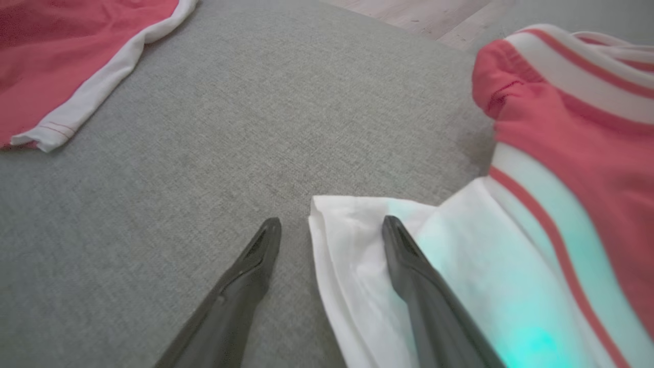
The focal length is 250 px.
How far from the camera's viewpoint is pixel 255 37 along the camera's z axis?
199mm

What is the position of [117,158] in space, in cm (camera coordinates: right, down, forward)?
(-10.9, -2.4, 12.8)

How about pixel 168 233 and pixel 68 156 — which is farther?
pixel 68 156

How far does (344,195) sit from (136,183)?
100mm

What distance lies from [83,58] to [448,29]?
1.237 meters

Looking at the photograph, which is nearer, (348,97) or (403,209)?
(403,209)

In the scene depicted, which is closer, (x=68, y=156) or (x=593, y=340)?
(x=593, y=340)

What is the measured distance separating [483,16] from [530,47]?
1.392m

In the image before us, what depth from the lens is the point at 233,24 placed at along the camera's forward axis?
0.213m

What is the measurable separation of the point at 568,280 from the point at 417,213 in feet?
0.167

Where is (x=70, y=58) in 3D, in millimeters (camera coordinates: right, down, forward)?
(-190, -108, 175)

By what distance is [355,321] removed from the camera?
7.9 centimetres

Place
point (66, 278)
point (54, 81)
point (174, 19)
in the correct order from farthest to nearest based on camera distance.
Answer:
point (174, 19) → point (54, 81) → point (66, 278)

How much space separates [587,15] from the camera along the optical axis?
30.5 centimetres

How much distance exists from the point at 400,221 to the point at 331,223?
0.027 metres

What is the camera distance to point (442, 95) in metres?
0.160

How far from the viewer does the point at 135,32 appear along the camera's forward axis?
7.73 inches

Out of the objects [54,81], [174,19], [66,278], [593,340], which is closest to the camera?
[593,340]

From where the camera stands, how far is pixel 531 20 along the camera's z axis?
1.050 ft

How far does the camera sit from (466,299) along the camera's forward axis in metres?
0.079

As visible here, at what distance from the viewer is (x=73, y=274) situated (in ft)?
0.322

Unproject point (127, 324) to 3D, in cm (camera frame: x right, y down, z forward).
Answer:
(-7.2, 4.3, 8.8)

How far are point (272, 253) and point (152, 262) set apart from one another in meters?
0.050
